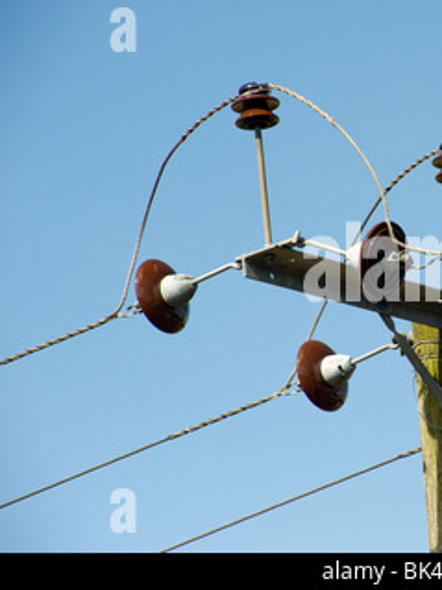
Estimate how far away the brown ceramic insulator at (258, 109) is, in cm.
1268.8
